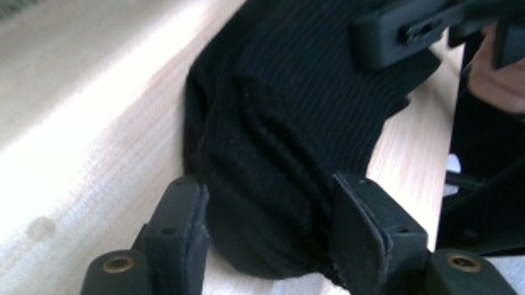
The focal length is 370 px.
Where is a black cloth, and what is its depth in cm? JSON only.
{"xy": [287, 110], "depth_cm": 10.8}
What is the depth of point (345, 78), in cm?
14.4
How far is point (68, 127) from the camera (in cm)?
10.3
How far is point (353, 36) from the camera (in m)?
0.150
